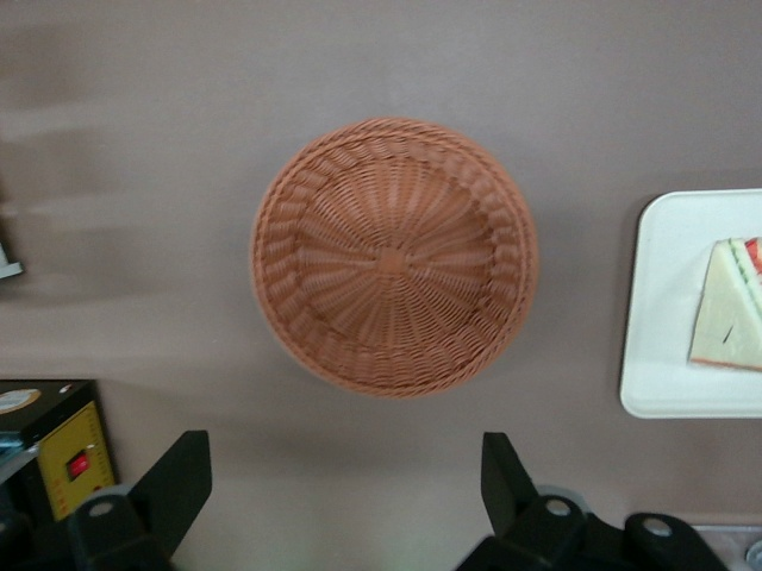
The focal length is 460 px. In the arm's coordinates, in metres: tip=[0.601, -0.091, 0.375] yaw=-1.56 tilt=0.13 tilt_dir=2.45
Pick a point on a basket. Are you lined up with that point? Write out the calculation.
Basket: at (393, 256)
Going straight down, the gripper lands at: (397, 255)
Gap right in the image: about -0.004 m
Gap up in the image: about -0.002 m
Image right, in the arm's axes = (cos(yaw), sin(yaw)) = (cos(-1.56), sin(-1.56)) = (0.011, -1.000)
Image up, in the arm's axes = (-sin(yaw), cos(yaw)) = (1.000, 0.011)
Move = gap right * image right + gap up * image up = -0.004 * (0.011, -1.000) + (-0.002) * (1.000, 0.011) = (-0.002, 0.004) m
New position = tip + move = (0.601, -0.091) + (-0.002, 0.004) = (0.599, -0.087) m
Distance to move = sqrt((-0.002)^2 + 0.004^2) = 0.004 m
Lined up (within 0.02 m)? 0.004 < 0.02, so yes
